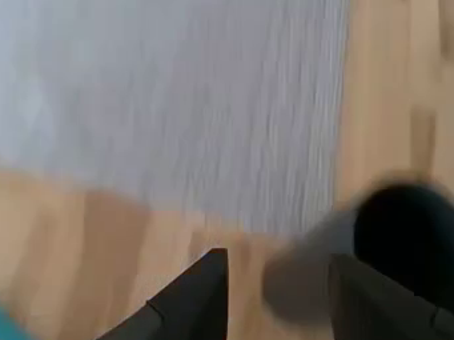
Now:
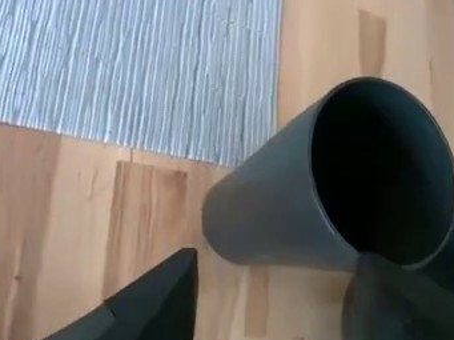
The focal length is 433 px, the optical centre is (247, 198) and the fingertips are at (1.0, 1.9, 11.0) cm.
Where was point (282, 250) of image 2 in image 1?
[325, 311]
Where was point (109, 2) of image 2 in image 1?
[198, 98]
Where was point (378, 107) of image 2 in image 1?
[416, 205]
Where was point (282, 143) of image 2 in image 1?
[332, 227]
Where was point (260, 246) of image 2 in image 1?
[309, 309]
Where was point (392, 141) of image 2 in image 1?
[428, 229]
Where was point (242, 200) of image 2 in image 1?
[298, 271]
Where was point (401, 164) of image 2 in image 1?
[436, 250]
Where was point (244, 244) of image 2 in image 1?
[296, 307]
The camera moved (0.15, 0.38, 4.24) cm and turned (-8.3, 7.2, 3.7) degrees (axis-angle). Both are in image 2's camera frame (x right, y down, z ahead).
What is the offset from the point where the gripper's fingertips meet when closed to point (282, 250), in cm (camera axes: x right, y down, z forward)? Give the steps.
Match in image 1: (325, 311)
Lens distortion: small
Without the rotation = (325, 311) rotated by (8.3, -7.2, -3.7) degrees = (273, 242)
Disparity in x = 273 - 282 = -9 px, too small to triangulate
Depth by eye ≈ 18.3 cm
Right of the camera = (x - centre x) × depth / focal length = (282 - 247) × 18.3 / 433 = 1.5 cm
Down from the camera = (y - centre y) × depth / focal length = (250 - 198) × 18.3 / 433 = 2.2 cm
From the fingertips = (right, down, depth) - fingertips = (1.5, 2.2, 18.3) - (1.0, 1.9, 11.0) = (0.5, 0.3, 7.3) cm
Would closing now pinch that exact spot? no
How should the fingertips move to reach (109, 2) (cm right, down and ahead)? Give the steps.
Match in image 1: (198, 98)
Lens distortion: small, but the point shifts too little to triangulate reliably
Depth by eye ≈ 26.5 cm
Right of the camera ≈ -8.5 cm
Down from the camera ≈ -12.2 cm
From the fingertips = (right, down, depth) - fingertips = (-8.5, -12.2, 26.5) - (1.0, 1.9, 11.0) = (-9.5, -14.1, 15.5) cm
Would closing now pinch that exact spot? no
